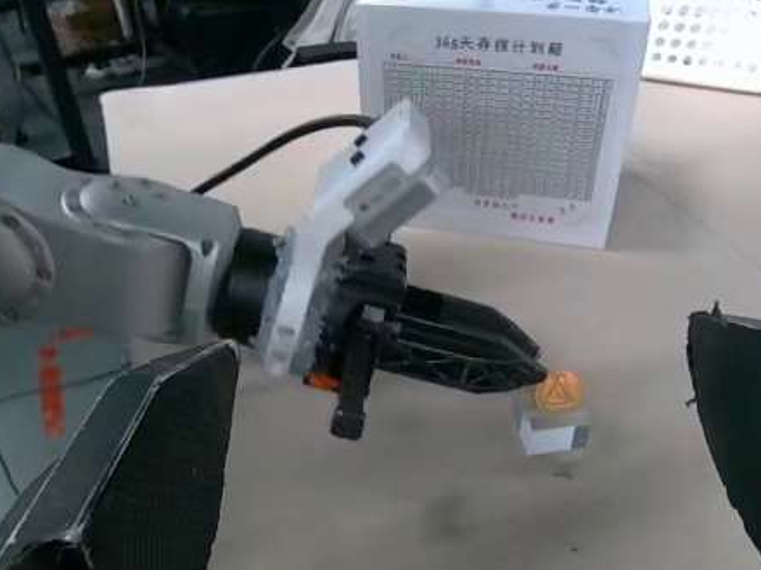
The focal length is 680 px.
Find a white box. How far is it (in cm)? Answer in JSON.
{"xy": [519, 57], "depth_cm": 38.5}
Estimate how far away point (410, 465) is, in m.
0.31
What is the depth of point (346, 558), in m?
0.27
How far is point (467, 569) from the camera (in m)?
0.27
